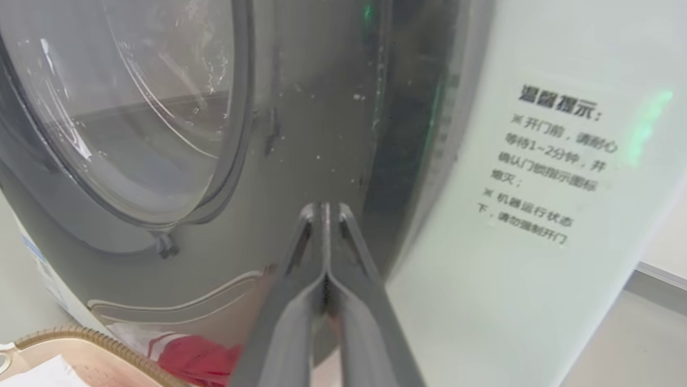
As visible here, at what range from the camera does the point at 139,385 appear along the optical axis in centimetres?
35.7

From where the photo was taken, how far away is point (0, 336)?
503mm

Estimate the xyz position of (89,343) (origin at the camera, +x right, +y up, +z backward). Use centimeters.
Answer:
(-24.9, -14.8, -36.9)

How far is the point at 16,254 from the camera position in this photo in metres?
0.629

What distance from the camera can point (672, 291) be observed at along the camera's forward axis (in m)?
0.827

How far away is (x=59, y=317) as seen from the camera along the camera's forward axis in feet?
1.782

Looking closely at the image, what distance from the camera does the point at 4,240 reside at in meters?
0.653

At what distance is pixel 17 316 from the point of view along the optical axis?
20.99 inches

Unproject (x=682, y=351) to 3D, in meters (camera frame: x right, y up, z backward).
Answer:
(0.563, -0.264, -0.702)

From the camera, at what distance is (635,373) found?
64.8 cm

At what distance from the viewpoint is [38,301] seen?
1.838 ft
